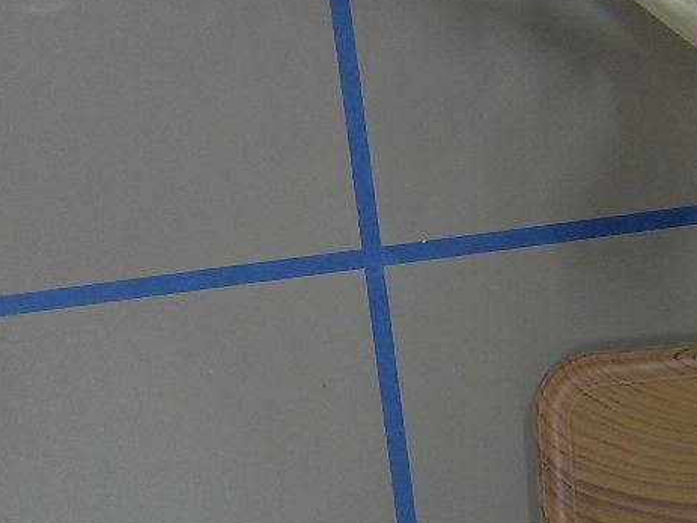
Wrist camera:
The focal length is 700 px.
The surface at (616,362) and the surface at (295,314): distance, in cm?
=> About 16.4 cm apart.
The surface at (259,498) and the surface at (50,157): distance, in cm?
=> About 19.9 cm apart.
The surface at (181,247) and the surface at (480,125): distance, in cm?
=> About 16.2 cm apart.
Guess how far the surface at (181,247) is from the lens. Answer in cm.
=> About 35.2 cm from the camera.
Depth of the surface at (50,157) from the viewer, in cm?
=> 34.7 cm.
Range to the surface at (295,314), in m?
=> Roughly 0.355 m.
